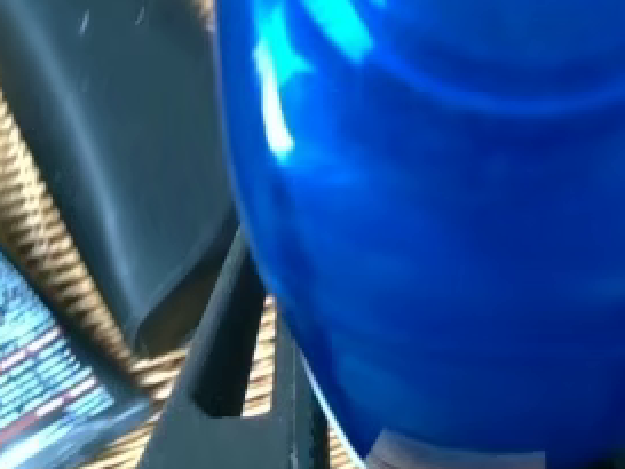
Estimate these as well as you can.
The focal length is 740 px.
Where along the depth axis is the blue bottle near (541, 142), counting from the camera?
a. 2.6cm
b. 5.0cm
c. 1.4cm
b.

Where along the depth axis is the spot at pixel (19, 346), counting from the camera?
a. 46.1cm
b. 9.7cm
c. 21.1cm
c.

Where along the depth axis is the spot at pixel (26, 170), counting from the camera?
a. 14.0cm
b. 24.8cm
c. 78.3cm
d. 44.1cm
b.

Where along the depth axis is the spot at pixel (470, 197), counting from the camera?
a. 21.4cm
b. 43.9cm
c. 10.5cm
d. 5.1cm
d.

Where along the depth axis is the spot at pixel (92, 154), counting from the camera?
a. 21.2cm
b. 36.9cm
a.

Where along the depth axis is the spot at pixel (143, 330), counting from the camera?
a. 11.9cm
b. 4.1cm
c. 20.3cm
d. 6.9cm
c.

